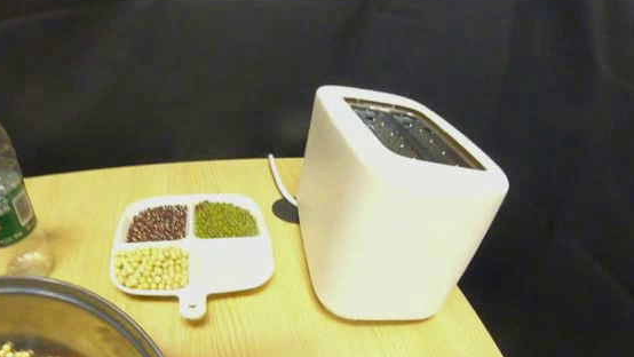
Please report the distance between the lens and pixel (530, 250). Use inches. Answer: 23.4
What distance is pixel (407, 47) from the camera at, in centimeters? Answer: 57.9
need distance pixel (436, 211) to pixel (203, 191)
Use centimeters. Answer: 32.6
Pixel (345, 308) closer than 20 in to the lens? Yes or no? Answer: Yes
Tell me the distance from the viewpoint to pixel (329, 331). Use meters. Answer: 0.283
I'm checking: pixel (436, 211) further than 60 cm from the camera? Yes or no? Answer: No
